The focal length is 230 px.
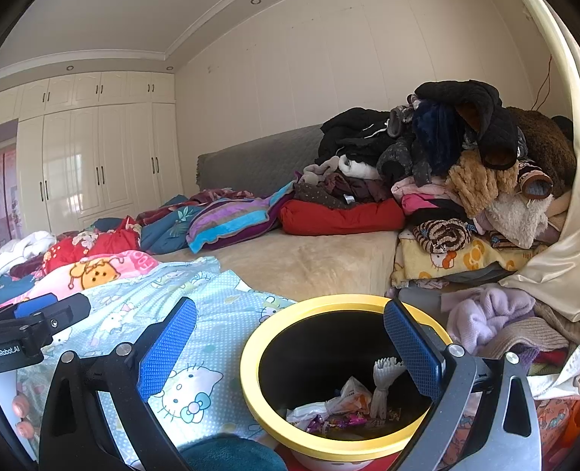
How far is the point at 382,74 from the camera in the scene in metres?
1.327

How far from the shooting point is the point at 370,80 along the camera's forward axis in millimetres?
1396

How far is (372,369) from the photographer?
1.156ft

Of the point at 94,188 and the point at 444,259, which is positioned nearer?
the point at 444,259

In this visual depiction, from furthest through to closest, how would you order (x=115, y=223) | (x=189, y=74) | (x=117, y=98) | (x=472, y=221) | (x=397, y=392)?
(x=189, y=74) → (x=117, y=98) → (x=115, y=223) → (x=472, y=221) → (x=397, y=392)

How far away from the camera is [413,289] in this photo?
0.752 m

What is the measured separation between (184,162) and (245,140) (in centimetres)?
125.6

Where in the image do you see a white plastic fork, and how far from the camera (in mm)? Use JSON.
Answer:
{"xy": [382, 381], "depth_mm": 308}

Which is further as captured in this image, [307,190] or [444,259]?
[307,190]

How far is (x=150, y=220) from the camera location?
1336 mm

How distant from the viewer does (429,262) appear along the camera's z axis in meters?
0.707

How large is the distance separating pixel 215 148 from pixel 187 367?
2624 mm

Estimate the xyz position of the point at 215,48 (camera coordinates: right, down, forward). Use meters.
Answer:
(-0.929, -2.319, 2.080)

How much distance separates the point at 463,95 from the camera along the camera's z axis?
1.624ft

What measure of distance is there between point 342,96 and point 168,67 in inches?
105.15

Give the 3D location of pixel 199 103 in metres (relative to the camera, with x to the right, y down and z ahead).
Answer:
(-1.168, -1.699, 2.486)

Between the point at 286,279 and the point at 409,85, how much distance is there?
1623mm

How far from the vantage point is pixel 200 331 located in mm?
367
